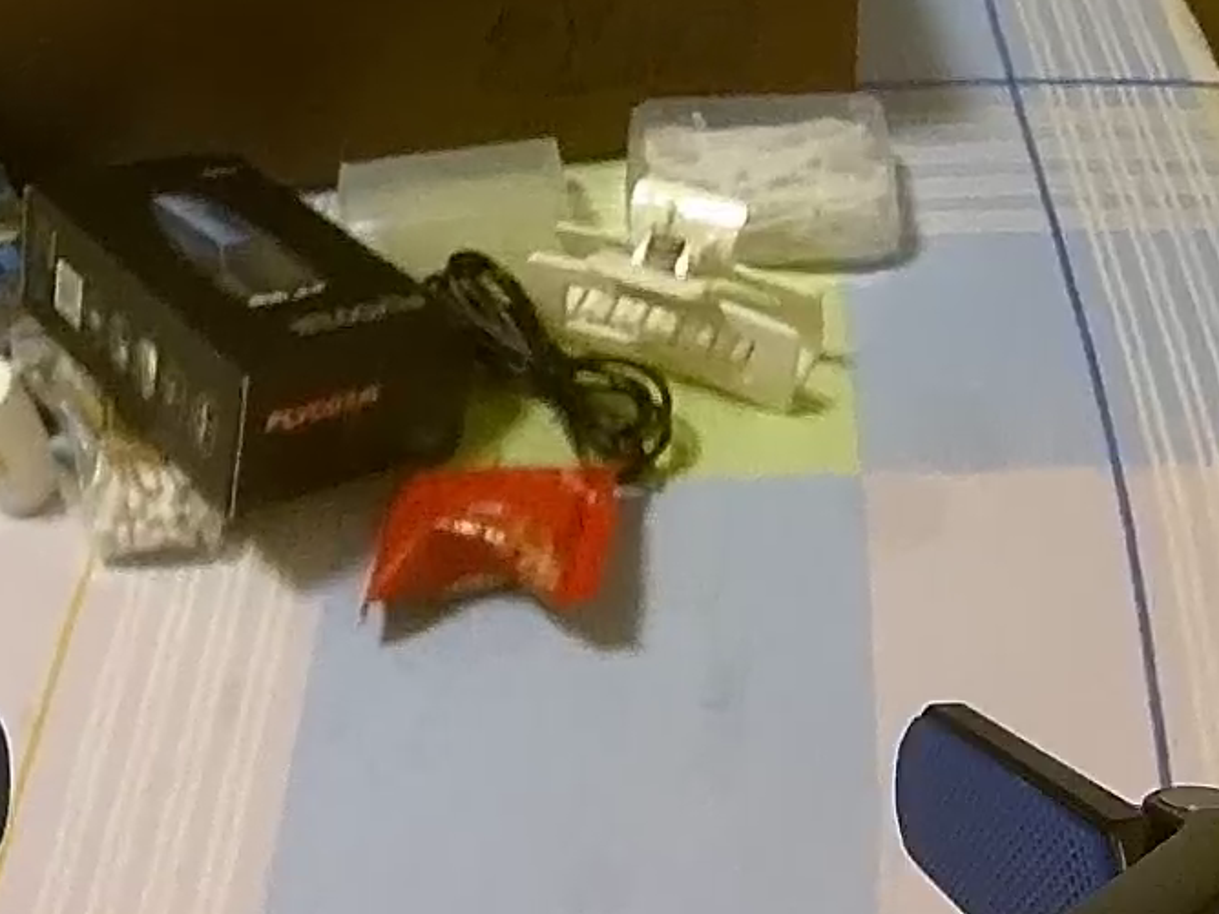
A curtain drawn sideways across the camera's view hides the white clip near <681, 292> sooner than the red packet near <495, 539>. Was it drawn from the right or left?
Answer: right
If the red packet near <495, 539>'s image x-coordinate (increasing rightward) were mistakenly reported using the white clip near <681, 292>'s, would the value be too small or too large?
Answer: too large
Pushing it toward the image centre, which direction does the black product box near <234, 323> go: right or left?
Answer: right
